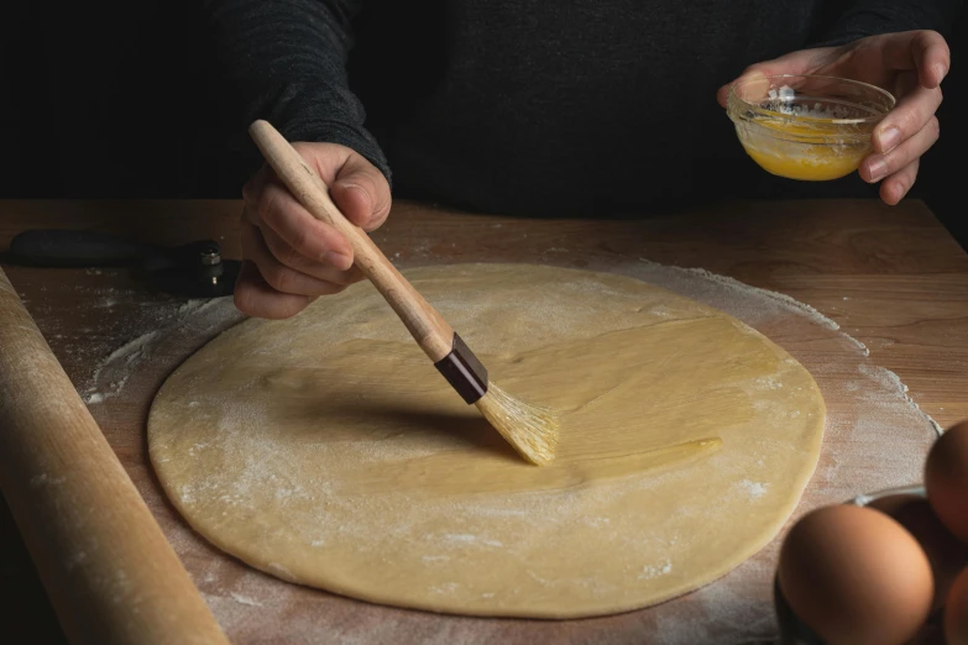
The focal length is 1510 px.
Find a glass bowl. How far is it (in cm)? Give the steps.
Position in the image: (806, 124)
Edges: (730, 118), (875, 125)
Span in the image = √((875 − 730)² + (125 − 118)²) = 145 px
Physical span ≈ 8.2 cm
Depth = focal length × physical span ÷ span in the image = 1510 × 8.2 ÷ 145 = 85.4 cm
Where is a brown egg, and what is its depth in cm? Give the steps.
Position in the image: (856, 577)
Edges: (786, 536), (926, 618)
Span in the image = √((926 − 786)² + (618 − 536)²) = 162 px
Physical span ≈ 6.0 cm
Depth = focal length × physical span ÷ span in the image = 1510 × 6.0 ÷ 162 = 55.9 cm
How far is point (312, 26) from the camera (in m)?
0.955
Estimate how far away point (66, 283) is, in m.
0.926
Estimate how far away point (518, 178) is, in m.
1.047
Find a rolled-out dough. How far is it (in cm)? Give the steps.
Position in the image: (450, 487)
Edges: (153, 447), (821, 438)
Span in the image = √((821 − 153)² + (447 − 438)²) = 668 px
Physical span ≈ 32.8 cm
Depth = focal length × physical span ÷ span in the image = 1510 × 32.8 ÷ 668 = 74.1 cm
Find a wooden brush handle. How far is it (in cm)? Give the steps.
Position in the image: (360, 242)
Edges: (254, 124), (449, 351)
Span in the image = √((449 − 254)² + (351 − 124)²) = 299 px
Physical span ≈ 14.7 cm
Depth = focal length × physical span ÷ span in the image = 1510 × 14.7 ÷ 299 = 74.2 cm
